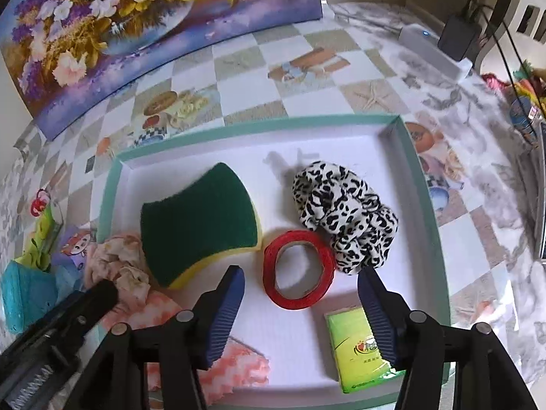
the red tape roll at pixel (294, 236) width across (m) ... 0.051
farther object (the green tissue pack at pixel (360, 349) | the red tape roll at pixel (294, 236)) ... red tape roll
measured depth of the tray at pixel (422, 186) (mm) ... 172
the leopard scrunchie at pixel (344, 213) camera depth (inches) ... 6.0
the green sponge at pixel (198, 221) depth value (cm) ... 16.4
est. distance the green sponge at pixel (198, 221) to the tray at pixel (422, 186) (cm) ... 17.6
